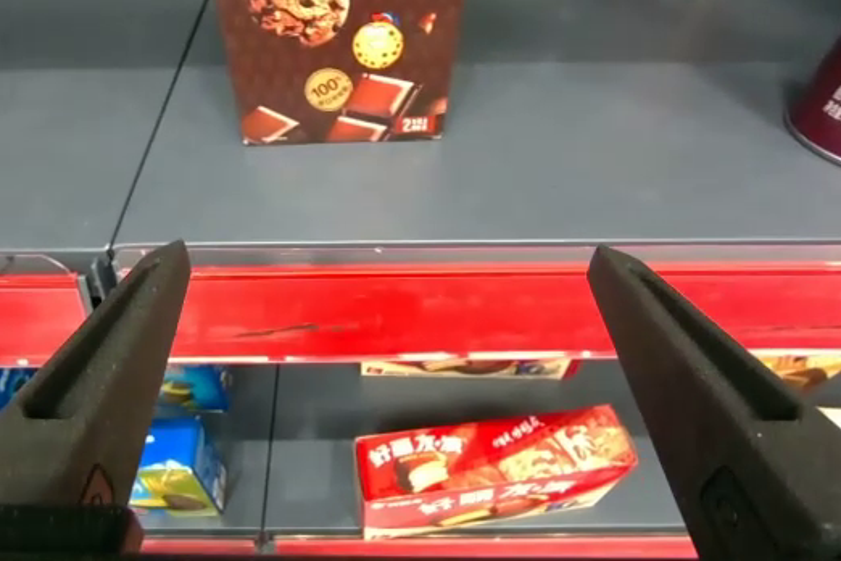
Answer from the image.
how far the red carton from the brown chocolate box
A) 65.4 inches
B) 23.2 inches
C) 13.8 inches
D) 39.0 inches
C
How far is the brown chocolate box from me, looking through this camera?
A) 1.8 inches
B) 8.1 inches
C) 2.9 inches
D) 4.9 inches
B
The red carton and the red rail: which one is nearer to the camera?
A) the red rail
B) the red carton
A
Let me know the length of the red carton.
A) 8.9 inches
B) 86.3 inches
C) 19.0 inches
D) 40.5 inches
A
